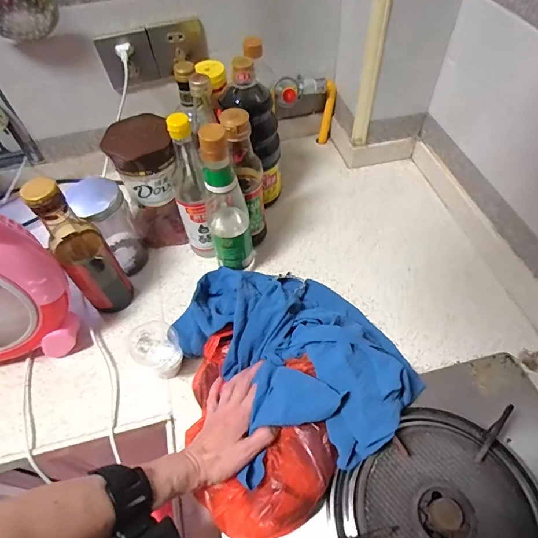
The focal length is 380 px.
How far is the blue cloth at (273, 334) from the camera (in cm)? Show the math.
Edges: (194, 291), (394, 435)
Actual span ≈ 33.1 cm
Span in the image = √((394 − 194)² + (435 − 291)²) = 246 px
Distance from the camera = focal length × actual span / span in the image = 380 × 33.1 / 246 = 51.1 cm
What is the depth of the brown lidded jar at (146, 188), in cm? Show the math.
Edges: (127, 117), (168, 246)
Actual span ≈ 22.5 cm
Span in the image = √((168 − 127)² + (246 − 117)²) = 135 px
Distance from the camera = focal length × actual span / span in the image = 380 × 22.5 / 135 = 63.3 cm
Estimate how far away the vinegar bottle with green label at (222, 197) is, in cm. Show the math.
Edges: (209, 124), (238, 270)
Actual span ≈ 21.3 cm
Span in the image = √((238 − 209)² + (270 − 124)²) = 149 px
Distance from the camera = focal length × actual span / span in the image = 380 × 21.3 / 149 = 54.3 cm
